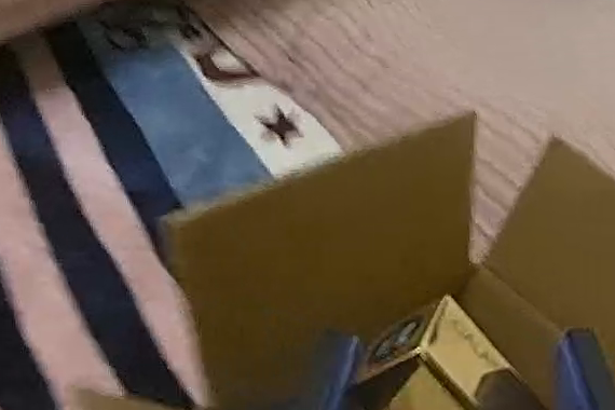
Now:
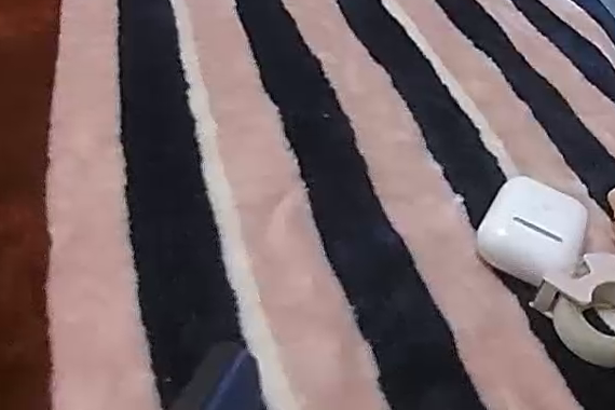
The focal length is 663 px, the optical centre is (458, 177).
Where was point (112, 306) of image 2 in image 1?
out of view
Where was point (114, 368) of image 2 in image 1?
out of view
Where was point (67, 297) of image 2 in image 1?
out of view
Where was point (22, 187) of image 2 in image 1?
out of view
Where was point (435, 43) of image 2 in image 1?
out of view
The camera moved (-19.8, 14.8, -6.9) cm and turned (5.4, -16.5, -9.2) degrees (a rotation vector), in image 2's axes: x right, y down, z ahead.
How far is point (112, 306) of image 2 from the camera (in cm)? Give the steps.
In image 1: out of view, so can't triangulate
Estimated depth: about 19.1 cm
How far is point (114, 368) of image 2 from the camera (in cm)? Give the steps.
In image 1: out of view, so can't triangulate
Estimated depth: about 17.5 cm
